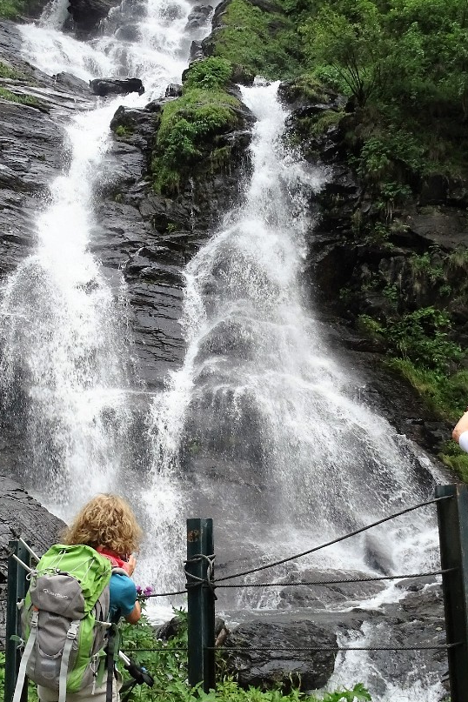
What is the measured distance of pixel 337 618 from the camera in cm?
868

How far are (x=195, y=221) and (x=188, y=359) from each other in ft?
16.9

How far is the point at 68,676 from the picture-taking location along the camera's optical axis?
3045 millimetres

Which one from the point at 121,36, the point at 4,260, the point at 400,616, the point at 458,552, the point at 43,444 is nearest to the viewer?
the point at 458,552

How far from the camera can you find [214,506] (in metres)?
11.3

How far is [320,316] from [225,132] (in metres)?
5.67

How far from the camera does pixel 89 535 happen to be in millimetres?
3344

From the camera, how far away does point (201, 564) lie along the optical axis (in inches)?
156

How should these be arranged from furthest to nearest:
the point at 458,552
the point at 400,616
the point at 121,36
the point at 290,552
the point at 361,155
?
1. the point at 121,36
2. the point at 361,155
3. the point at 290,552
4. the point at 400,616
5. the point at 458,552

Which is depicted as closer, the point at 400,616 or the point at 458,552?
the point at 458,552

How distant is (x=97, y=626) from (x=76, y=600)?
176mm

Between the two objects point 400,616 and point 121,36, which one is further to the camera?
point 121,36

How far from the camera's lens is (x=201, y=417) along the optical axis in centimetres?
1287

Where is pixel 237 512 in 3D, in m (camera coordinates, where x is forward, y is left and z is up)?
(11.27, -0.06, -2.35)

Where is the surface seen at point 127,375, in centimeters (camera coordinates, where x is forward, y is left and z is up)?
(1390, 189, -44)

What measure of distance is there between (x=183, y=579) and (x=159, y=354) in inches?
204

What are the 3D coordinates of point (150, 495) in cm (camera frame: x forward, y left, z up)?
(1148, 123, -213)

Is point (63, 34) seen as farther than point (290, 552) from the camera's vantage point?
Yes

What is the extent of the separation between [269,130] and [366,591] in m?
13.9

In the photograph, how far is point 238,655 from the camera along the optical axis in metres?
7.46

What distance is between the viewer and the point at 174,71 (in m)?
27.2

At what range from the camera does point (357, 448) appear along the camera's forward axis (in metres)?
12.9

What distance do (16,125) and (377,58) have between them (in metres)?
9.14
